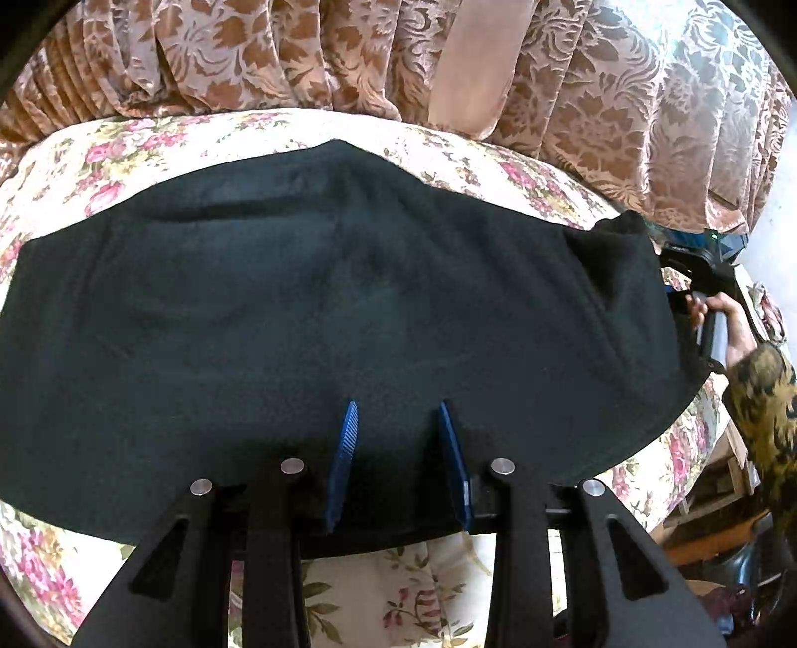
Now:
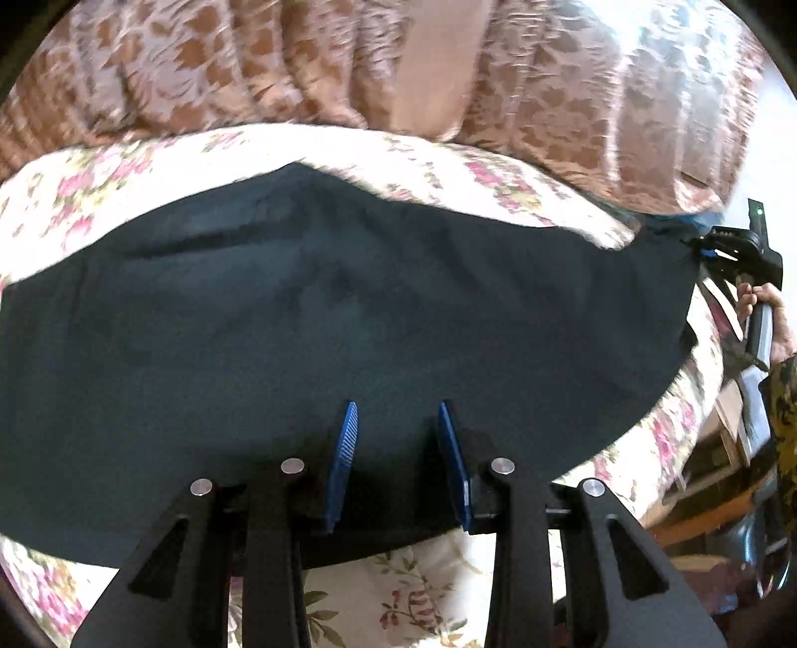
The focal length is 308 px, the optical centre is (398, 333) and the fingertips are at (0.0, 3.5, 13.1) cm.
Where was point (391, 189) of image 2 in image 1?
[428, 179]
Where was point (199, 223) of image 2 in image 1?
[230, 191]
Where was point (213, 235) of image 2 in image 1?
[244, 205]
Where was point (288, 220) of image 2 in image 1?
[324, 196]
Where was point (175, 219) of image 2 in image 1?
[206, 185]
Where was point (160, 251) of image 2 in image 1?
[188, 217]
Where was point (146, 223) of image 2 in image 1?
[176, 187]
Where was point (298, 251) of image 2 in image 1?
[335, 228]
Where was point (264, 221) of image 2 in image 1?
[299, 194]
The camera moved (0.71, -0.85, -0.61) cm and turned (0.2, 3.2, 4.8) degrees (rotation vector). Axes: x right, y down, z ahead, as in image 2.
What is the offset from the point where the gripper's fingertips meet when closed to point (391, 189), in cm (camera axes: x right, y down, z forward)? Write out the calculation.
In image 1: (428, 179)
Lens distortion: small
Without the rotation = (428, 179) rotated by (-0.2, -3.2, -4.8) degrees = (398, 180)
Parallax in y = 180 - 189 = -9 px, too small to triangulate
Depth by eye ≈ 29.8 cm
Right of the camera ≈ -0.8 cm
Down from the camera ≈ -15.1 cm
From the fingertips = (right, down, depth) - fingertips = (-0.8, -15.1, 29.8) - (0.0, 3.5, 13.1) = (-0.8, -18.6, 16.7) cm
Between the fingers? no
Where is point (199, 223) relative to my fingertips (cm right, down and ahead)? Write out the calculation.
In image 1: (230, 191)
Lens distortion: too large to triangulate
Depth by eye ≈ 15.5 cm
Right of the camera ≈ -12.6 cm
Down from the camera ≈ -6.9 cm
From the fingertips = (right, down, depth) - fingertips = (-12.6, -6.9, 15.5) - (0.0, 3.5, 13.1) = (-12.6, -10.4, 2.4) cm
Between the fingers? no
